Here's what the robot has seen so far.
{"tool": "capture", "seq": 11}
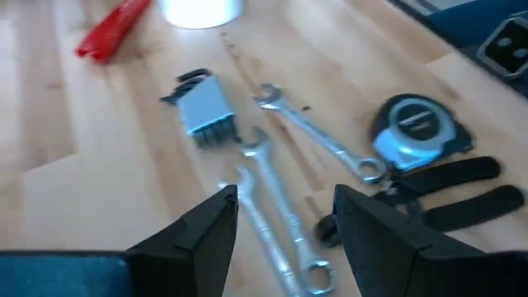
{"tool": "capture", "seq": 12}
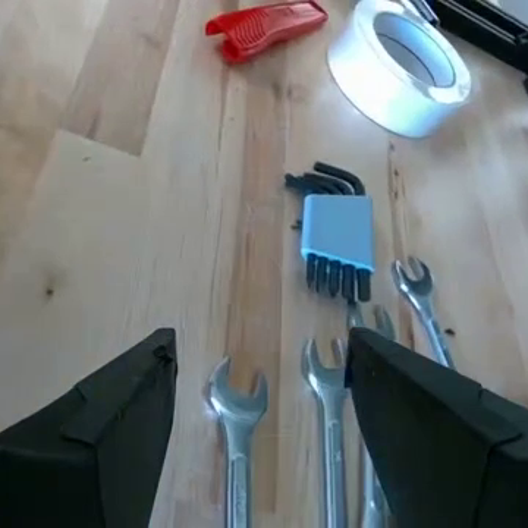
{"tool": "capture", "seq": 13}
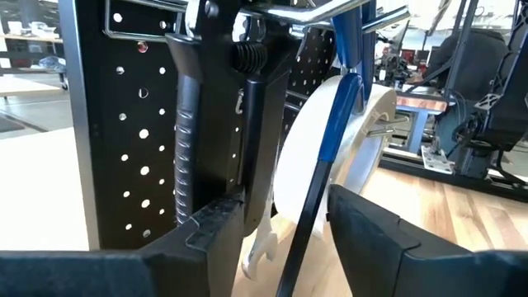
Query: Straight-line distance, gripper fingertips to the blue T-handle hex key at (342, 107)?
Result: Around 0.041 m, I'd say.
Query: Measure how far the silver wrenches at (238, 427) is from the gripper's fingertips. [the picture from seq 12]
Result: Distance is 0.105 m.
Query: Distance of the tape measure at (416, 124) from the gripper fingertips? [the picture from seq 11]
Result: 0.152 m.
